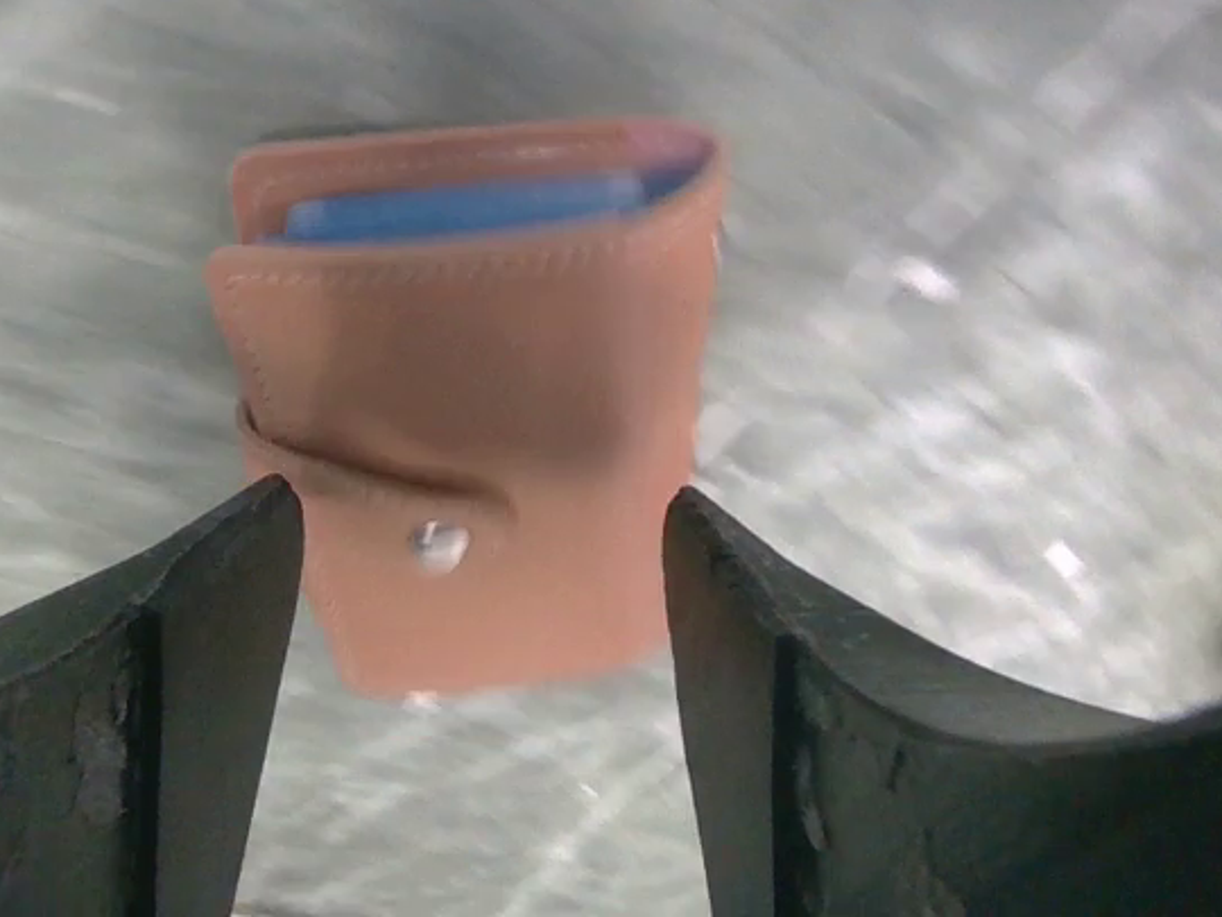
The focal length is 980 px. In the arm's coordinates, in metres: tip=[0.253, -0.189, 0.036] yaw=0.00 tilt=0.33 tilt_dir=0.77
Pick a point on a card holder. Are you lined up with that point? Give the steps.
Card holder: at (469, 399)
Going straight down, the gripper lands at: (472, 466)
Offset right in the picture ≈ 0.000 m
Offset up in the picture ≈ 0.014 m
Picture right, in the arm's axes = (cos(yaw), sin(yaw)) = (cos(0.00), sin(0.00)) = (1.000, 0.000)
Picture up, in the arm's axes = (-sin(yaw), cos(yaw)) = (0.000, 1.000)
Move = offset right · picture right + offset up · picture up = 0.000 · (1.000, 0.000) + 0.014 · (0.000, 1.000) = (0.000, 0.014) m
New position = tip + move = (0.253, -0.189) + (0.000, 0.014) = (0.253, -0.175) m
Distance to move = √(0.000² + 0.014²) = 0.014 m
Lined up (within 0.02 m)? 0.014 < 0.02, so yes
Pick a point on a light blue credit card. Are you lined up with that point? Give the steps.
Light blue credit card: at (458, 207)
Going straight down, the gripper lands at: (472, 466)
Offset right in the picture ≈ 0.001 m
Offset up in the picture ≈ 0.040 m
Picture right, in the arm's axes = (cos(yaw), sin(yaw)) = (cos(0.00), sin(0.00)) = (1.000, 0.000)
Picture up, in the arm's axes = (-sin(yaw), cos(yaw)) = (0.000, 1.000)
Move = offset right · picture right + offset up · picture up = 0.001 · (1.000, 0.000) + 0.040 · (0.000, 1.000) = (0.001, 0.040) m
New position = tip + move = (0.253, -0.189) + (0.001, 0.040) = (0.254, -0.149) m
Distance to move = √(0.001² + 0.040²) = 0.040 m
Lined up (within 0.02 m)? 0.040 ≥ 0.02, so no
